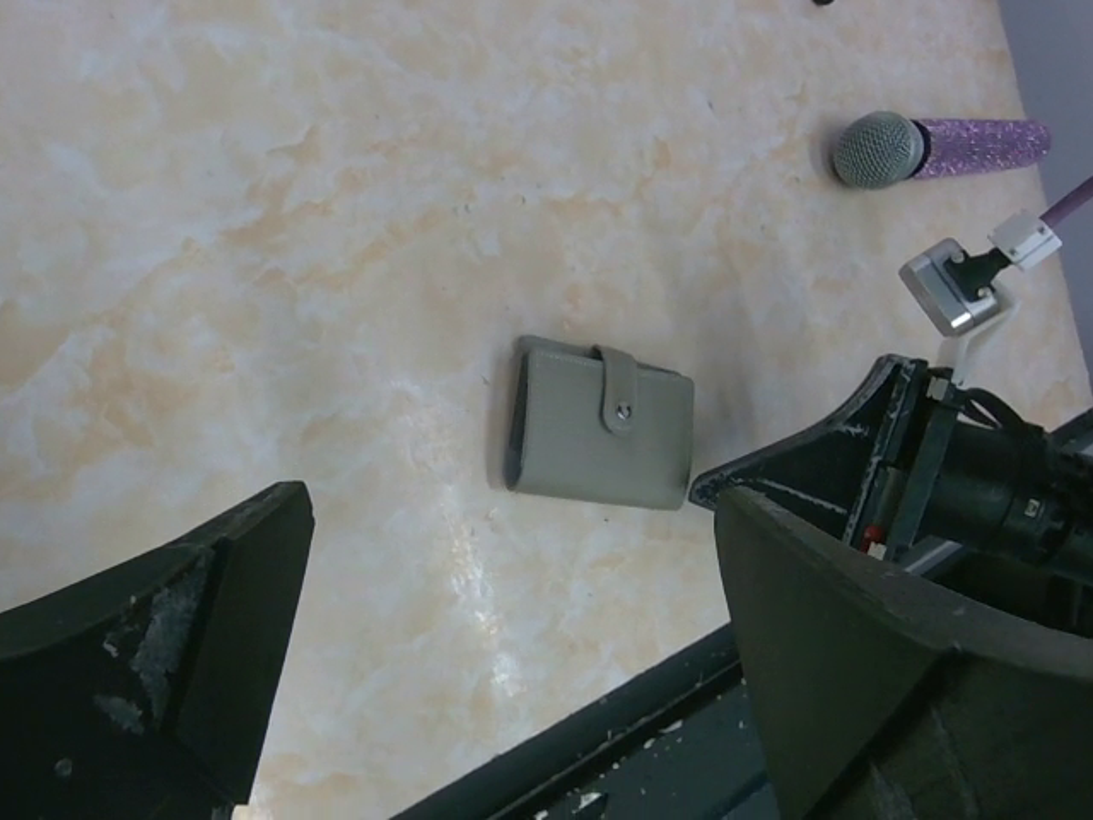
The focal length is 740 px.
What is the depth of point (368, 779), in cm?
33.0
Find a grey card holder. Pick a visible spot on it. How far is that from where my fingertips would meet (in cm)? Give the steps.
Where the fingertips would meet: pixel (507, 506), depth ≈ 14.9 cm
Grey card holder: pixel (598, 448), depth ≈ 38.1 cm
Forward = object depth - fingertip depth = 38.1 - 14.9 = 23.2 cm
Right of the fingertips ≈ 4.7 cm
Down from the fingertips ≈ 0.0 cm
Total distance = sqrt(forward^2 + right^2 + down^2) = sqrt(23.2^2 + 4.7^2 + 0.0^2) = 23.7 cm
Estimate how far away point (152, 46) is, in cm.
31.2
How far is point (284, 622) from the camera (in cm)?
13.2
